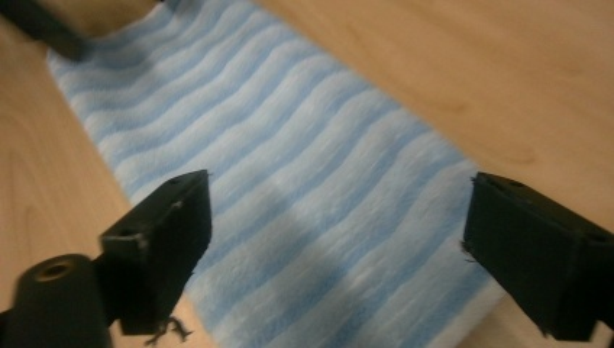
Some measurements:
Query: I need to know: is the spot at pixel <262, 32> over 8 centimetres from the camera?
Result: Yes.
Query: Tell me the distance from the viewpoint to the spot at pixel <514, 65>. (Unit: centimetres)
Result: 18.4 centimetres.
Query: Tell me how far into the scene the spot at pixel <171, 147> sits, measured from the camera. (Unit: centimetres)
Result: 16.4 centimetres.
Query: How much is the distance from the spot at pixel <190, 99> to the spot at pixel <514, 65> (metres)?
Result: 0.189 metres.
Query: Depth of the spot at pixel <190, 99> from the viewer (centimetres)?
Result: 17.8 centimetres.
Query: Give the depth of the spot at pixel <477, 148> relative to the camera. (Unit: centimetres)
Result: 16.2 centimetres.
